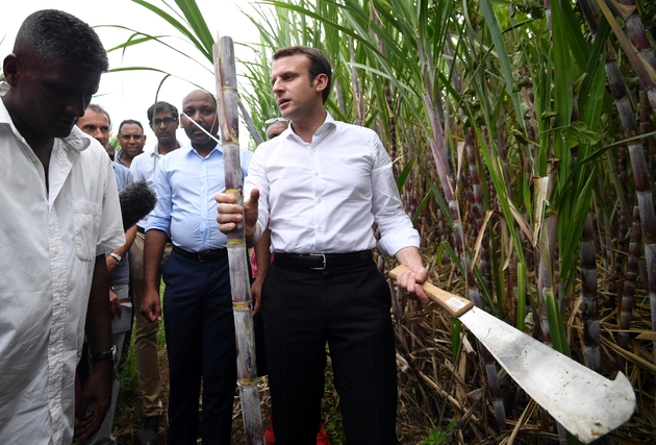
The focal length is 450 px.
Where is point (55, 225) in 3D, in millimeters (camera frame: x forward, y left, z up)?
(1061, 644, -7)

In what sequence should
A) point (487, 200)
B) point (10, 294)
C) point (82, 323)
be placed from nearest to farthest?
point (10, 294) → point (82, 323) → point (487, 200)

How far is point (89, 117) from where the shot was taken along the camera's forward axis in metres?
2.49

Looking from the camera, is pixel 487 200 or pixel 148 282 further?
pixel 148 282

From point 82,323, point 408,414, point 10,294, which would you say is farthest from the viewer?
point 408,414

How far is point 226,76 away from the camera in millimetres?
1038

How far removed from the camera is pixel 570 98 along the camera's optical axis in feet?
3.37

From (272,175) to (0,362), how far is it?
2.90 feet

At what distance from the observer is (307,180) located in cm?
148

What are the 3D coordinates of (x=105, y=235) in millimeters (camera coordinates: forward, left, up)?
(1317, 653, -37)

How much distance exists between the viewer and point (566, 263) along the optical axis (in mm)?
1107

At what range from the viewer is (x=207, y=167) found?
6.92 ft

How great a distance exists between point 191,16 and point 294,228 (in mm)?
671

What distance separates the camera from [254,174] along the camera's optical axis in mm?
1542

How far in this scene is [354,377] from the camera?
1.36 m

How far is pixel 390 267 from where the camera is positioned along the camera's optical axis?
234 cm

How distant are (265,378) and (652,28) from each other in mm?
2496

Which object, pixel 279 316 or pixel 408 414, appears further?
pixel 408 414

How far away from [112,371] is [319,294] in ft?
2.08

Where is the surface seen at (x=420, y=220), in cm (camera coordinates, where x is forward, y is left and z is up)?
(272, -56, 1)

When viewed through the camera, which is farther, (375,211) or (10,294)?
(375,211)

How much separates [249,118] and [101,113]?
1.47 metres

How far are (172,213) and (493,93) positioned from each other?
149 cm
